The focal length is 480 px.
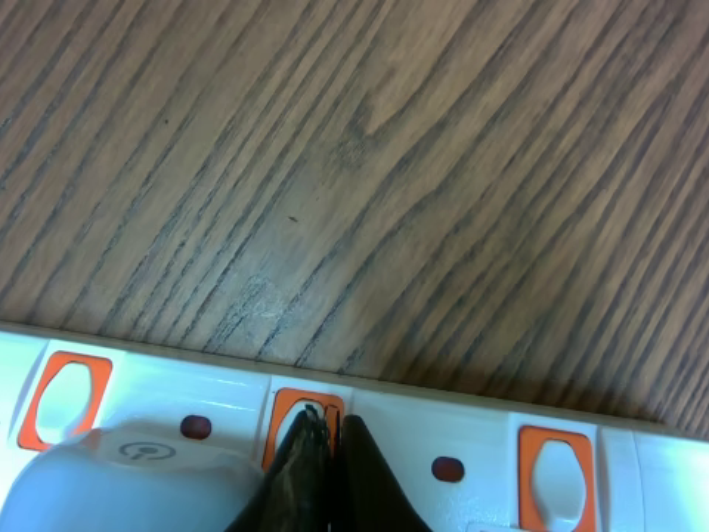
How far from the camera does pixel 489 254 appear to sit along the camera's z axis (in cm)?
13.4

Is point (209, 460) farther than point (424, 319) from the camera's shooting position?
No

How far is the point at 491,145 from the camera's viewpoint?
137 mm

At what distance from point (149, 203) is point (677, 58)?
15.8cm

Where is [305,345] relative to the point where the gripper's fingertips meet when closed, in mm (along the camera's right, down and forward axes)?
(-10, -13, 37)

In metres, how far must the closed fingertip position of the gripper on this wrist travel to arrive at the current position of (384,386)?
0.026

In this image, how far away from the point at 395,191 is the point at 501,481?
7.7cm

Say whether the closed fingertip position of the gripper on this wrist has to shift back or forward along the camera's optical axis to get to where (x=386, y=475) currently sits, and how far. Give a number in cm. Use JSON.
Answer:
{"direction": "back", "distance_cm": 2.6}

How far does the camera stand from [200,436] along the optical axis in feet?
0.342

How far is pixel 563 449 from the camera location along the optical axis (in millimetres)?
106

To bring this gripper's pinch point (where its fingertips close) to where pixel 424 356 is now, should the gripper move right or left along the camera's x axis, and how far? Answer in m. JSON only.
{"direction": "right", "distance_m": 0.022}

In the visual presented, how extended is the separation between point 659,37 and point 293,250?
0.402 ft

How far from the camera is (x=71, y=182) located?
0.453 ft

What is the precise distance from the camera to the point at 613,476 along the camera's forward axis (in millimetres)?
104

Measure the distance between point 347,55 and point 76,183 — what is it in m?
0.089

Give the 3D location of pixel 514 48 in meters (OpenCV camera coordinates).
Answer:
(0.047, -0.064, 0.140)

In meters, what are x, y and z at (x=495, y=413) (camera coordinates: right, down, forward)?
(0.032, 0.033, 0.109)

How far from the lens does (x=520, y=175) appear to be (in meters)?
0.136

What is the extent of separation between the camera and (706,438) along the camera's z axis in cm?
12.8

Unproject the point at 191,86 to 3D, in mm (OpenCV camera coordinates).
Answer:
(-49, -54, 141)

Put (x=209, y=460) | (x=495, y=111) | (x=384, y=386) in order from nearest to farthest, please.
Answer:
1. (x=209, y=460)
2. (x=384, y=386)
3. (x=495, y=111)

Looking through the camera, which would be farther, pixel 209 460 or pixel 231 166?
pixel 231 166

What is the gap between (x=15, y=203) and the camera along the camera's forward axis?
0.138 m

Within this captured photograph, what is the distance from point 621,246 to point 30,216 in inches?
6.67

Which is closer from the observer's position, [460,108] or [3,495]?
[3,495]

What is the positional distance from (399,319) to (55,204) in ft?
0.347

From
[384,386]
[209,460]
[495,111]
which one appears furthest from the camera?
[495,111]
